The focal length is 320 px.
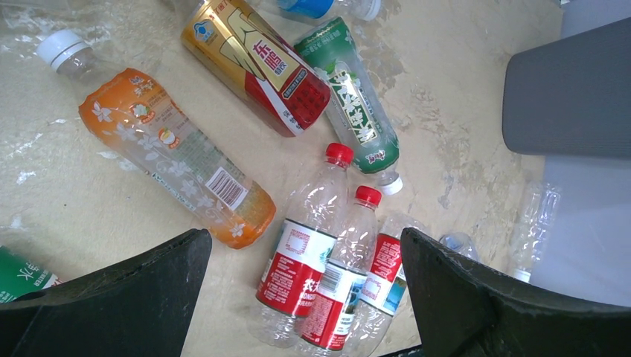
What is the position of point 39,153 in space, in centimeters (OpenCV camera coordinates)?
(-22.9, -2.3, 25.9)

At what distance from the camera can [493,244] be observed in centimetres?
63.9

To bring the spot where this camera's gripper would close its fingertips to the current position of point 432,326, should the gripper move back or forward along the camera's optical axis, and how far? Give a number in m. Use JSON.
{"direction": "back", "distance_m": 0.040}

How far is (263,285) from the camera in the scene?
0.337 meters

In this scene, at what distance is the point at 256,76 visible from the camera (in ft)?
0.942

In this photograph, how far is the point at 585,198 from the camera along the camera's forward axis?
0.710 m

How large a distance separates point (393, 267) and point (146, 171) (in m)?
0.303

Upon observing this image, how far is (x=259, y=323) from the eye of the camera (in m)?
0.332

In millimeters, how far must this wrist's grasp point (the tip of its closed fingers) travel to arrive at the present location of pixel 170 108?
178

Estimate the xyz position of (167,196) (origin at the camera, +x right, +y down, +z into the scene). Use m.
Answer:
(-0.150, 0.015, 0.312)

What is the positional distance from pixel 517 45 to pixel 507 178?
26.4 centimetres

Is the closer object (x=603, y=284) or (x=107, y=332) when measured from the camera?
(x=107, y=332)

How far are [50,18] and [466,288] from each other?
34.7cm

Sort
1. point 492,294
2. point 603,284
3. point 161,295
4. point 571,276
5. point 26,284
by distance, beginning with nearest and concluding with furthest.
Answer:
point 492,294
point 161,295
point 26,284
point 603,284
point 571,276

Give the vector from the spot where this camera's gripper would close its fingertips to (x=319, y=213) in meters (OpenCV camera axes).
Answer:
(0.007, 0.010, 0.193)

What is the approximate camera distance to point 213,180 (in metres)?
0.274

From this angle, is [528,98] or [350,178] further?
[528,98]

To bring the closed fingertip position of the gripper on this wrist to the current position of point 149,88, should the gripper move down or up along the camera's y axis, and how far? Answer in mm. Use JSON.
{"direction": "up", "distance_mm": 97}

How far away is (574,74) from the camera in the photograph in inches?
20.12

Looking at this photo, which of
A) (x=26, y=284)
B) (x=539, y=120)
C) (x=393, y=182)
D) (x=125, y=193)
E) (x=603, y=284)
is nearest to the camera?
(x=26, y=284)

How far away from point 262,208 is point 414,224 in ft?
0.791

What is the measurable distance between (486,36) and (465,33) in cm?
6.2

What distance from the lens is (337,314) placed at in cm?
35.9

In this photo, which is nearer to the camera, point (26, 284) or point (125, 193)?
point (26, 284)

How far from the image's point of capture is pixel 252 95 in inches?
11.85

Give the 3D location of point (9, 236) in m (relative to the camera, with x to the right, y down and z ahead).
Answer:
(-0.248, 0.044, 0.253)

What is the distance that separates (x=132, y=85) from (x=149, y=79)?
1.9 centimetres
